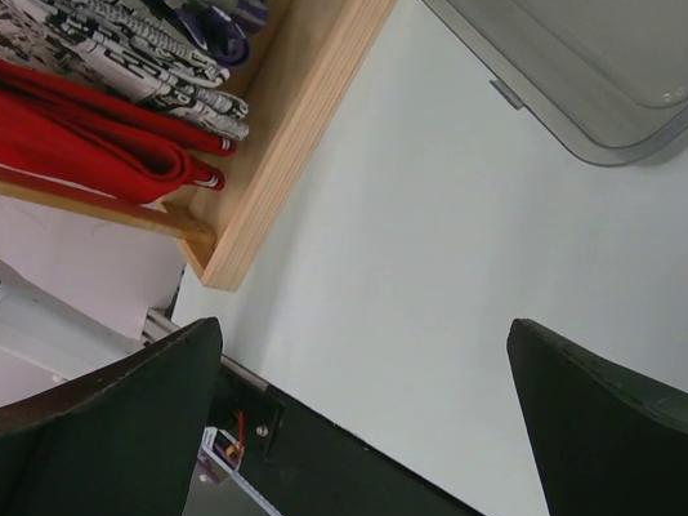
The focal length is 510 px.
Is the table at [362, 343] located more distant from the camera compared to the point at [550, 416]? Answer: yes
